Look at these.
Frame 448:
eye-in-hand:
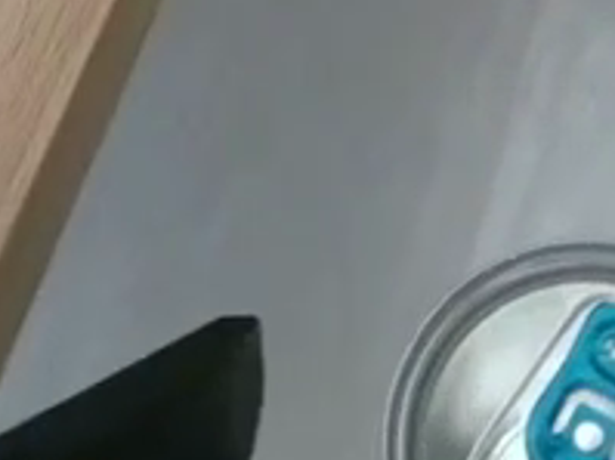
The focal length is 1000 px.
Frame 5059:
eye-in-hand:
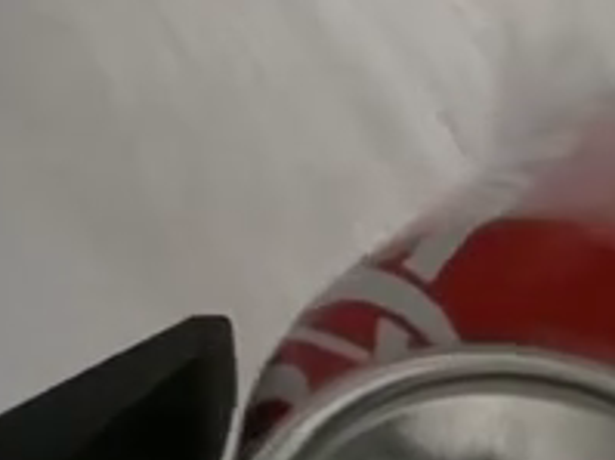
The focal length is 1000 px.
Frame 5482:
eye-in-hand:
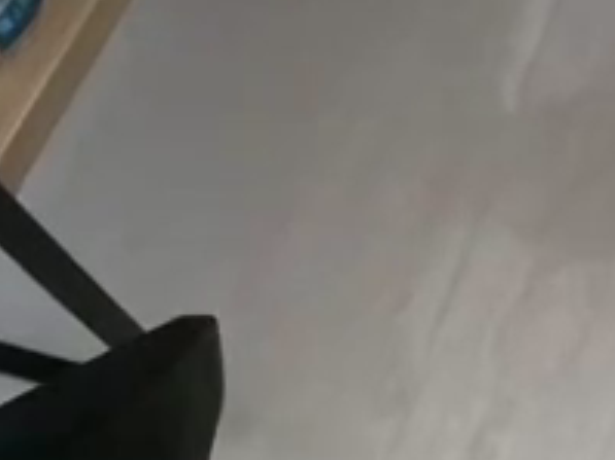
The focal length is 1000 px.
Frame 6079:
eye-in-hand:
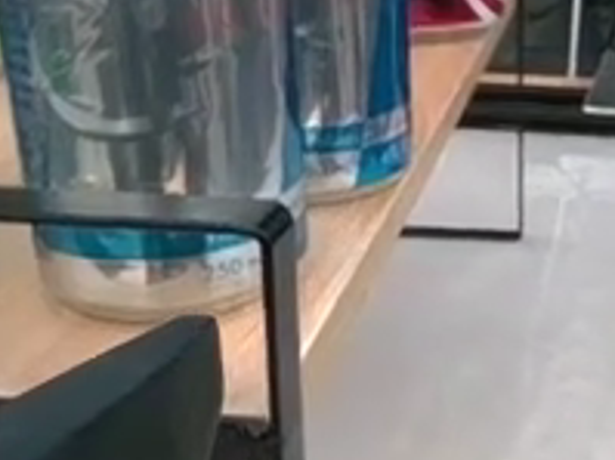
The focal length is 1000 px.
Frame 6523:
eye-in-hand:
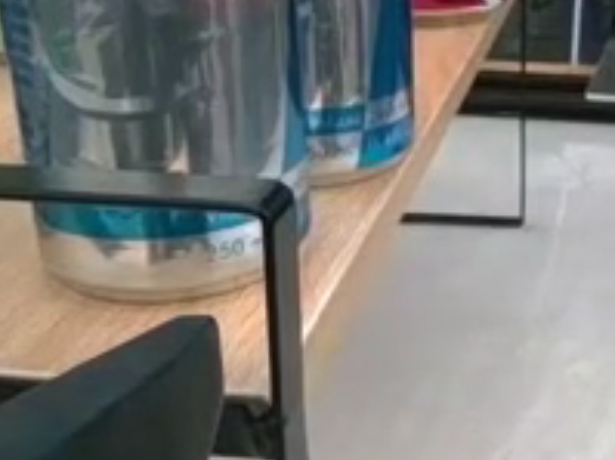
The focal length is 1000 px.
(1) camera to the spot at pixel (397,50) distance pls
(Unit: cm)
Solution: 23.0 cm.
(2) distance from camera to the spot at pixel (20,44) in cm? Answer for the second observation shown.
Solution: 23.6 cm.
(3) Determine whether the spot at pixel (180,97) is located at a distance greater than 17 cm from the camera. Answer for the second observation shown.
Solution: Yes.
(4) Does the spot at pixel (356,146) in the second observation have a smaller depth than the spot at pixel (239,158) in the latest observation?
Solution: No.
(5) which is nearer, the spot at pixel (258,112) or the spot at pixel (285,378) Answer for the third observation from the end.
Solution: The spot at pixel (285,378).
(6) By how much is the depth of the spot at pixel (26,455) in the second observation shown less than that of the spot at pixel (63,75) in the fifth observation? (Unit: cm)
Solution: 9.3 cm.
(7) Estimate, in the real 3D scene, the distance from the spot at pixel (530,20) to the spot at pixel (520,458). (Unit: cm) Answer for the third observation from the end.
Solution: 18.2 cm.
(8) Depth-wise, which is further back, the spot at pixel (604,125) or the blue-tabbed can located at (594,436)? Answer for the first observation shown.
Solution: The spot at pixel (604,125).
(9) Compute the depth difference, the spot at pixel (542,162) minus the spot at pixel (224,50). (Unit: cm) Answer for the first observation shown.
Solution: -4.2 cm.
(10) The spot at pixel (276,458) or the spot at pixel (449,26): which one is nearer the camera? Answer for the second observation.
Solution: The spot at pixel (276,458).
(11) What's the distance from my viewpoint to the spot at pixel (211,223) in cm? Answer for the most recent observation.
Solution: 17.9 cm.
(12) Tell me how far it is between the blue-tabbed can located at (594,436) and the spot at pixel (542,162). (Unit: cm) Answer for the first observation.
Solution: 16.6 cm.
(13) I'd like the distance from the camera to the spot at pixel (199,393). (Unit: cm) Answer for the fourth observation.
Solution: 10.3 cm.
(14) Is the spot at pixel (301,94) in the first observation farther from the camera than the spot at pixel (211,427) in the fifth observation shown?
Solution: Yes.
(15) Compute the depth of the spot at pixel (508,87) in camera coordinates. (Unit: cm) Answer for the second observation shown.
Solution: 19.2 cm.
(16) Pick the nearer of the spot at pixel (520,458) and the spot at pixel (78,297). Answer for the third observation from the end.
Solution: The spot at pixel (78,297).
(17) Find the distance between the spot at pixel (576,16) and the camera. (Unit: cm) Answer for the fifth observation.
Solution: 98.6 cm.
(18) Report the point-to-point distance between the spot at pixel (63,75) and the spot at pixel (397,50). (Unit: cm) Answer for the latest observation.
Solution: 8.6 cm.
